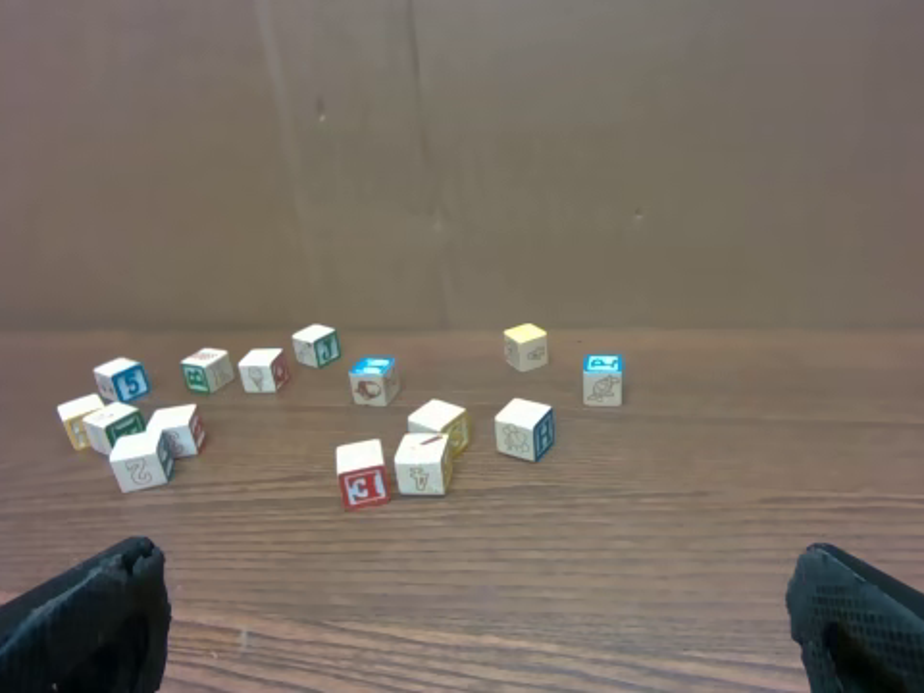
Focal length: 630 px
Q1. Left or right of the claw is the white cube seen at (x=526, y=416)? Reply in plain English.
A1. Right!

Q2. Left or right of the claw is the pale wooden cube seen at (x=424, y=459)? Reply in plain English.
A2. Left!

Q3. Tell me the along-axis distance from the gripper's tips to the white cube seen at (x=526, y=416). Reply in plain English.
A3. Close to 30 cm.

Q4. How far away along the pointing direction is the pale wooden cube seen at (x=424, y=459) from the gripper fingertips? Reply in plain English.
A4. Still 26 cm.

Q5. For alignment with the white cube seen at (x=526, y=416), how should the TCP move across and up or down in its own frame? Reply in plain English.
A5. Go 2 cm right and 15 cm down.

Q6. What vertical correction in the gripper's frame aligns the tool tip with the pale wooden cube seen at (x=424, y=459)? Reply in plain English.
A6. Move the gripper 16 cm down.

